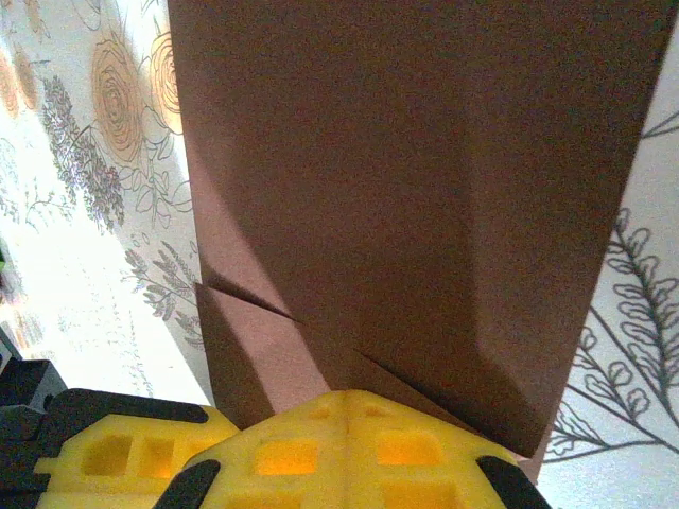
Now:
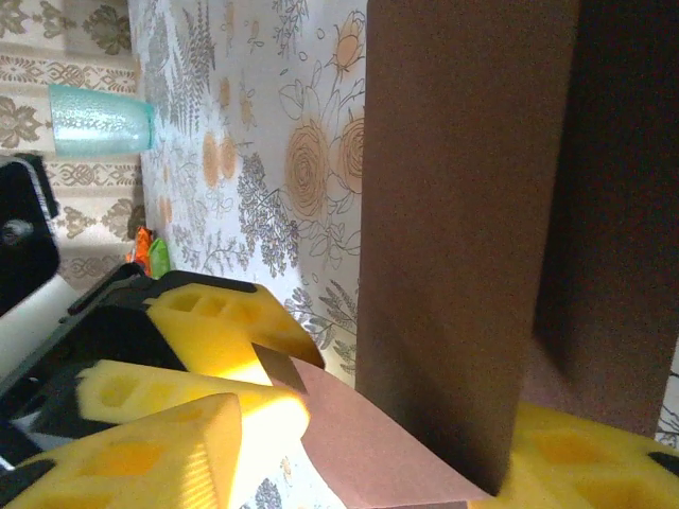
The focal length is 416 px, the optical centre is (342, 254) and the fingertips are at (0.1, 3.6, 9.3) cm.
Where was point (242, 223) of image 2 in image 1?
[57, 168]
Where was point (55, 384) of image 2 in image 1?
out of view
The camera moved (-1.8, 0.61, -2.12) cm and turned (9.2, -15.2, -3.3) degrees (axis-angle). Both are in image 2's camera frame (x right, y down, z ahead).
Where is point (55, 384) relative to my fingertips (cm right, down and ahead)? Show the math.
Same point in image 1: out of view, so can't triangulate
Depth by eye ≈ 12.1 cm
Right of the camera ≈ -8.5 cm
Down from the camera ≈ 3.9 cm
From the fingertips = (right, down, depth) − fingertips = (-8.5, 3.9, 12.1) − (0.1, 3.6, 9.3) = (-8.6, 0.3, 2.8) cm
Between the fingers? no
